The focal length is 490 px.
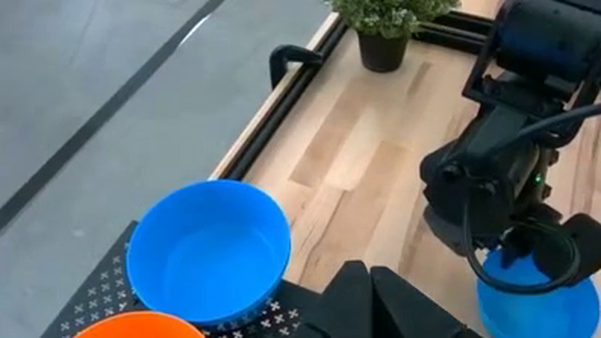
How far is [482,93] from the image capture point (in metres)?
0.341

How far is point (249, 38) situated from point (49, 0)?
1.115 metres

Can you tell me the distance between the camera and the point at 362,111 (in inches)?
27.77

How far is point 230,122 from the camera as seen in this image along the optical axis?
75.83 inches

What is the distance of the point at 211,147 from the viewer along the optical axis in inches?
72.53

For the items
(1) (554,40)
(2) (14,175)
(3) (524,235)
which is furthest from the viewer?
(2) (14,175)

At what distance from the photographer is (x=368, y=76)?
75.1 centimetres

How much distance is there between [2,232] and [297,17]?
4.945 ft

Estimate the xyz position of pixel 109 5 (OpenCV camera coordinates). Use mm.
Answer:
(-937, -804, 2528)

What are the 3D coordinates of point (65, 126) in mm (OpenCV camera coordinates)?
(-917, -163, 1988)

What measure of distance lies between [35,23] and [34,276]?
4.761 feet

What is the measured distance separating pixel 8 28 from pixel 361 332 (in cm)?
285.2

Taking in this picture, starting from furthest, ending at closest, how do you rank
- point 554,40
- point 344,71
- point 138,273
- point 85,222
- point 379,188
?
1. point 85,222
2. point 344,71
3. point 379,188
4. point 138,273
5. point 554,40

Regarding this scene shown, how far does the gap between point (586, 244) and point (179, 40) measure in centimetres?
217.6

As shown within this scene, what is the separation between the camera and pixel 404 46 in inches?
28.48

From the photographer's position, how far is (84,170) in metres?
1.823

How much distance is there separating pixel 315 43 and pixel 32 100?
173.1cm

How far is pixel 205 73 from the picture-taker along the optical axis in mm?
2136

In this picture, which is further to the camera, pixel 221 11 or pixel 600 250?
pixel 221 11

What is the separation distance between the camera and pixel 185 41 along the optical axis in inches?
90.26

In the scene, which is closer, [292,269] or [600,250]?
[600,250]

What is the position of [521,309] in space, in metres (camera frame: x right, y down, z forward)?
(0.229, 0.146, 0.485)

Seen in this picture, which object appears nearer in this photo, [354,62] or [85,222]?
[354,62]
